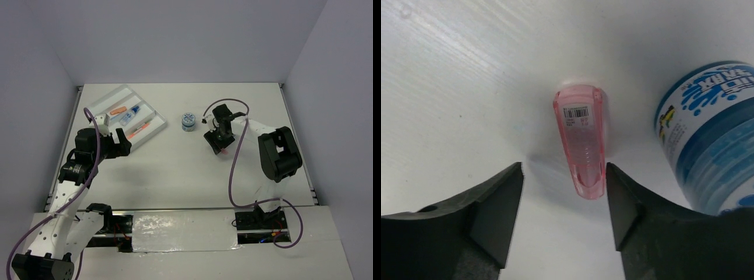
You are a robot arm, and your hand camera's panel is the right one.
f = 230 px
Question: Give the lateral move that would center the gripper on the blue-white pot located at 707,145. [millimetres] A rough figure will do.
Answer: Lining my fingers up with the blue-white pot located at 707,145 takes a sideways move of 58 millimeters to the right.

